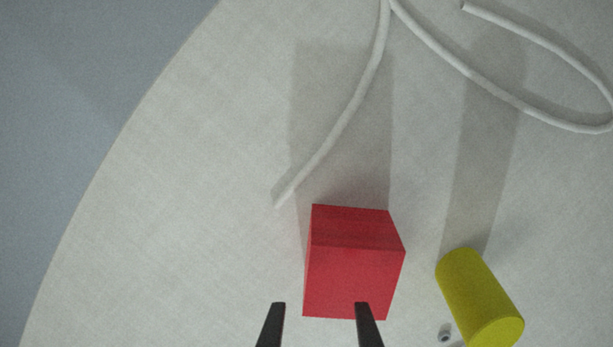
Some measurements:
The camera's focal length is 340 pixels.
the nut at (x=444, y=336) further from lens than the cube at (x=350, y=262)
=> yes
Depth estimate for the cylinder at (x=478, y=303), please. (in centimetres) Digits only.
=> 15
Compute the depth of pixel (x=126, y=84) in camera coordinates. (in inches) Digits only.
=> 33
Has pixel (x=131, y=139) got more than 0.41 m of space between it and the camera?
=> no
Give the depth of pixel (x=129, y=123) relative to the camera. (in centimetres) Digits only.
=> 18
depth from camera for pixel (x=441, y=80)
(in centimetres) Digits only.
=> 17
